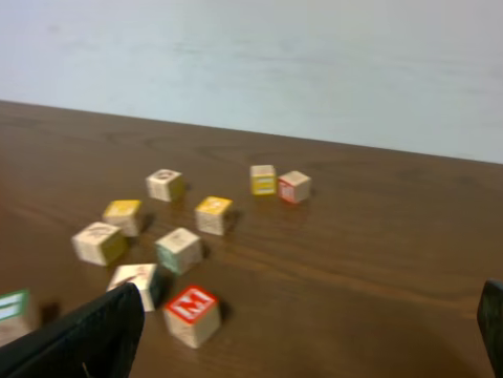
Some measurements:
> distance the green-faced block at (2, 313) and the green-marked block at (177, 250)
Give it in inches. No need to be exact.
5 in.
> Planning a pinch grasp: is the red-faced block at (191, 313) narrower than the 1 in finger gap?
Nope.
> How far off is the green-faced block at (2, 313) from whoever took this picture? Give it in inches. No need to be exact.
10 in.
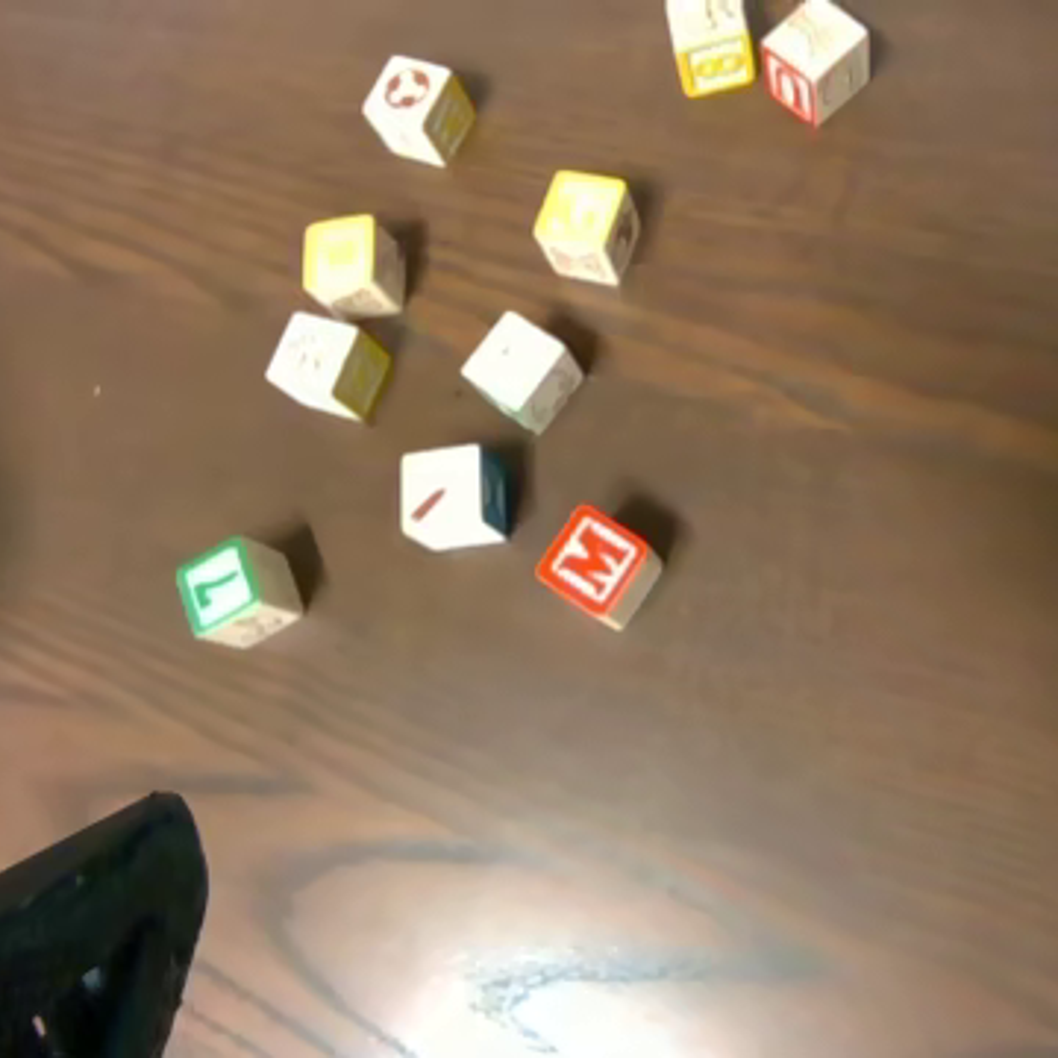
> distance the red-faced block at (601, 565) and the lone white block at (421, 110)
Give it in inches. No need to be exact.
8 in.
> How far off is the green-faced block at (242, 589) from whoever took this picture? Give it in inches. No need to be exact.
14 in.
